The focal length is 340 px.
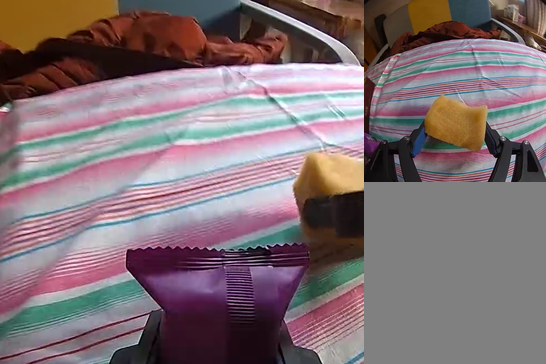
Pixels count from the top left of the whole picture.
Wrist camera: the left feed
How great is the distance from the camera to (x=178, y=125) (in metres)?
0.33

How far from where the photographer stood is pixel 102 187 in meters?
0.26

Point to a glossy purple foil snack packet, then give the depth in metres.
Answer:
(222, 319), 0.088 metres

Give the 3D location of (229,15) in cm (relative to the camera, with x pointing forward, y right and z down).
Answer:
(94.2, 13.3, -51.8)

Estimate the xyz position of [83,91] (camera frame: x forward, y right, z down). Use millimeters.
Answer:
(393, -121, -112)

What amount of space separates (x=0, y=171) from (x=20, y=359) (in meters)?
0.18

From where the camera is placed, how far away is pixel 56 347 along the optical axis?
15.8 centimetres

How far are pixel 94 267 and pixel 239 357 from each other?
134 millimetres

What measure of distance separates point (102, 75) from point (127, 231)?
0.35 metres

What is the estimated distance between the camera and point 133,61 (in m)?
0.49

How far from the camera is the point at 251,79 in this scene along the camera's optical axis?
0.43 meters

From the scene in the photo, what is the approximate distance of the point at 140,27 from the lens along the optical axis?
1.732 feet

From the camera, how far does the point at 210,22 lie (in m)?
0.93

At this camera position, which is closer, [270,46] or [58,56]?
[58,56]

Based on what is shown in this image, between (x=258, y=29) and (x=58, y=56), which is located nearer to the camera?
(x=58, y=56)

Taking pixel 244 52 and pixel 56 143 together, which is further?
pixel 244 52

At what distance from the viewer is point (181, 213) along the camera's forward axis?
239 mm

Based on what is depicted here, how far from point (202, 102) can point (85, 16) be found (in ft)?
2.10
